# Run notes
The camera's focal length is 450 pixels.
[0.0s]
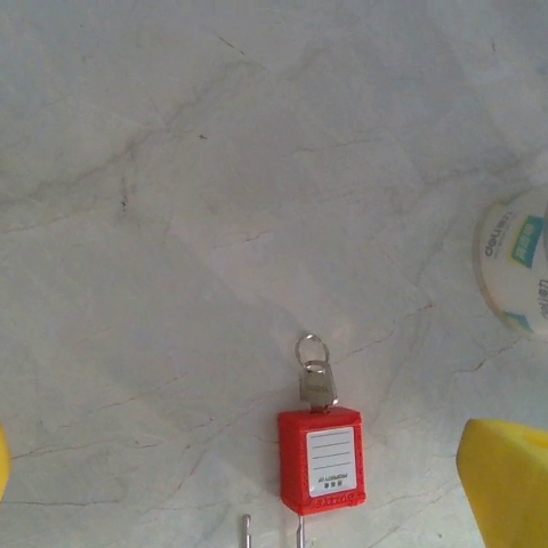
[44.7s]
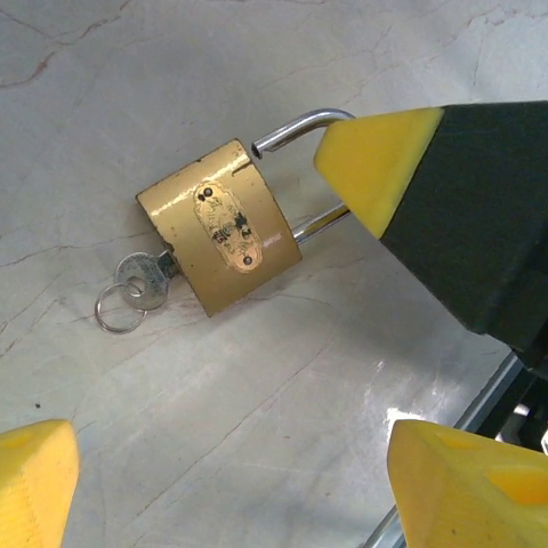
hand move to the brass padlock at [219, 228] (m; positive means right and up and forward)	(-0.004, +0.022, +0.069)
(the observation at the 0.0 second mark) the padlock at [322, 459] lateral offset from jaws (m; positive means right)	+0.044
